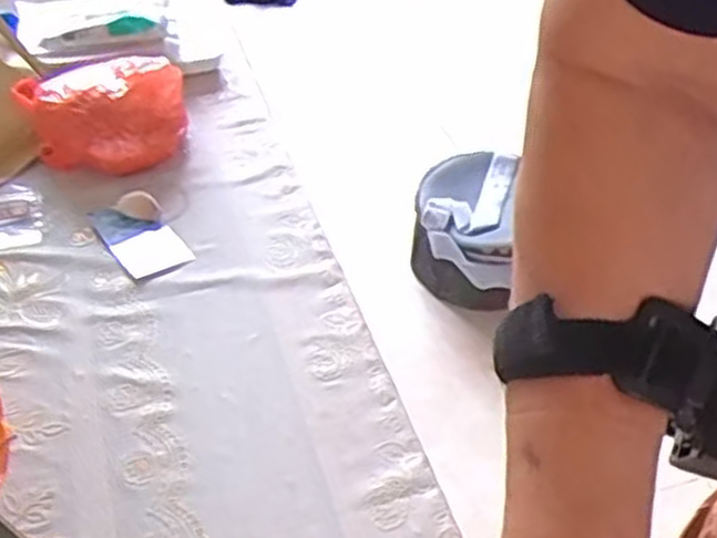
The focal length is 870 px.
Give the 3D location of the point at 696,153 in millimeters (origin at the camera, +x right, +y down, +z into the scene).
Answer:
(126, -43, 326)

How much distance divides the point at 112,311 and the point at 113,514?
0.173 m

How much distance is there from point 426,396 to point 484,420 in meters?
0.090

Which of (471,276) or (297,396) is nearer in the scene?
(297,396)

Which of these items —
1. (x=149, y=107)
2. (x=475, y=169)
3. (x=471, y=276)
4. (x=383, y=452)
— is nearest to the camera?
(x=383, y=452)

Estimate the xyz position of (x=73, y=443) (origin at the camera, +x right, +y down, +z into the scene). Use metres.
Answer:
(-0.183, 0.112, 0.557)

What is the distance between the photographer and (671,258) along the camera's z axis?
12.67 inches

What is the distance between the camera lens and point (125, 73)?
781 millimetres

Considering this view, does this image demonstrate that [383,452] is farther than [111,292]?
No

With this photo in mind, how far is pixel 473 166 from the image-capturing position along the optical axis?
4.664ft

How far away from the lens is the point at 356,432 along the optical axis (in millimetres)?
559

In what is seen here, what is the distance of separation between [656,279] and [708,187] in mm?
41

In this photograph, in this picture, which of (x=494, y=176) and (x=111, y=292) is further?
(x=494, y=176)

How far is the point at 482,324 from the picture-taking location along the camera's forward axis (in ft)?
4.440

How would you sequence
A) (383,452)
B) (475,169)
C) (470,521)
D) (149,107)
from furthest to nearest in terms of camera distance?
(475,169) > (470,521) > (149,107) > (383,452)

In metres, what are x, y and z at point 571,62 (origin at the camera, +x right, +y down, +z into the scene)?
(0.076, -0.074, 0.314)

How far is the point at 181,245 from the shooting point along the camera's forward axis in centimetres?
70.0

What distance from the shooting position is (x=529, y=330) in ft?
1.049

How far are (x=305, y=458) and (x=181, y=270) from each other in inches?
7.82

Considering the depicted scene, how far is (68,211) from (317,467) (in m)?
0.330

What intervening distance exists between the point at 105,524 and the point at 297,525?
113 millimetres

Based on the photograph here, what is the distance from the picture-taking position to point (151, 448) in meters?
0.550

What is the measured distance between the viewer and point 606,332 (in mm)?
316
